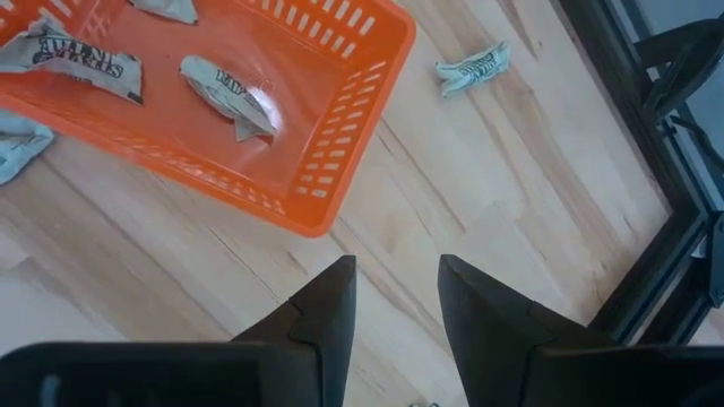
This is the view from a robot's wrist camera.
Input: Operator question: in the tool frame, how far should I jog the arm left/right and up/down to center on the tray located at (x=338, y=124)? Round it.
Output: It's 0.02m to the left and 0.03m up in the gripper's frame.
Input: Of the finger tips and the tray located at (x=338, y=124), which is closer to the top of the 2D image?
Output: The tray located at (x=338, y=124) is closer to the top edge than the finger tips.
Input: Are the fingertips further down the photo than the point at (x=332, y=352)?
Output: No.
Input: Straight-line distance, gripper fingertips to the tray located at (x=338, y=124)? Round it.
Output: Around 0.11m, I'd say.
